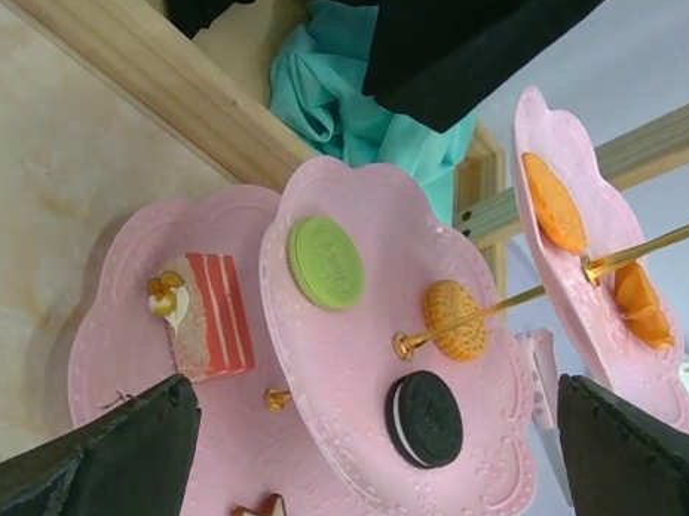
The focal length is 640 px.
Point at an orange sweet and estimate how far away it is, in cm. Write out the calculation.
Pixel: (556, 208)
Endpoints: (527, 153), (577, 254)
Span in pixels = √((577 - 527)² + (254 - 153)²) = 113 px
Physical span ≈ 4.2 cm
Distance from the camera = focal length × physical span / span in pixels = 640 × 4.2 / 113 = 23.8 cm
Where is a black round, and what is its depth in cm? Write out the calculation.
Pixel: (419, 395)
Endpoints: (414, 373), (433, 468)
Span in pixels = √((433 - 414)² + (468 - 373)²) = 97 px
Physical span ≈ 4.4 cm
Distance from the camera = focal length × physical span / span in pixels = 640 × 4.4 / 97 = 29.0 cm
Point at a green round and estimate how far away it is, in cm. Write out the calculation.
Pixel: (324, 257)
Endpoints: (303, 219), (347, 307)
Span in pixels = √((347 - 303)² + (307 - 219)²) = 98 px
Physical span ≈ 4.4 cm
Distance from the camera = focal length × physical span / span in pixels = 640 × 4.4 / 98 = 28.7 cm
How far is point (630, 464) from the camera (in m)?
0.11
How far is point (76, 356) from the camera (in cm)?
28.0
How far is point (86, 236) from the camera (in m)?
0.33
